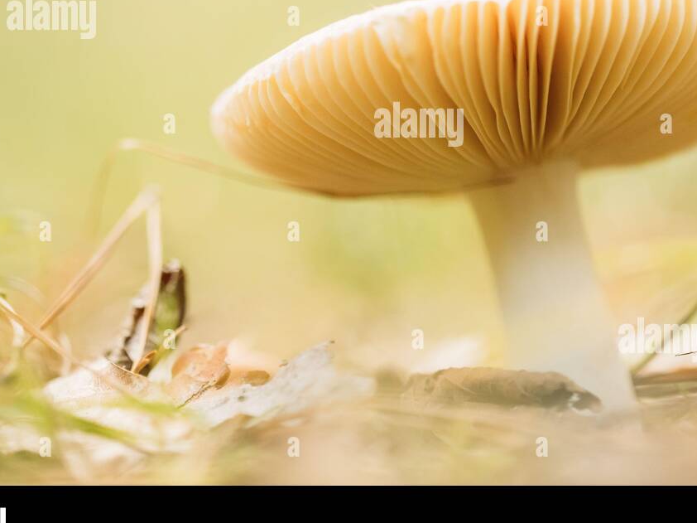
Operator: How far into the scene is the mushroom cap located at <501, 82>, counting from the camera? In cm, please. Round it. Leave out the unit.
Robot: 9
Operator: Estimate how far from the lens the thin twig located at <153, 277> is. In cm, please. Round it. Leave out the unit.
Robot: 11
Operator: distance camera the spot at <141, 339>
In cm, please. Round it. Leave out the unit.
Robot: 10
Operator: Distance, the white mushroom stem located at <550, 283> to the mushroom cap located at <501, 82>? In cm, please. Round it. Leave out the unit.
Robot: 3
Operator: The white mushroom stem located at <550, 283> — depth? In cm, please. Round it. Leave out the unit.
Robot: 11
